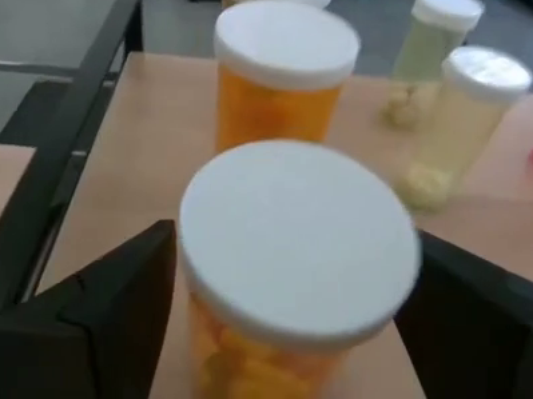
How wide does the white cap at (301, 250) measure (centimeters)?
4.4 cm
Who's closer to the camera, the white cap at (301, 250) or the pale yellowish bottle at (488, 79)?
the white cap
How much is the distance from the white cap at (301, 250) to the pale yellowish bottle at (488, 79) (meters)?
0.100 m
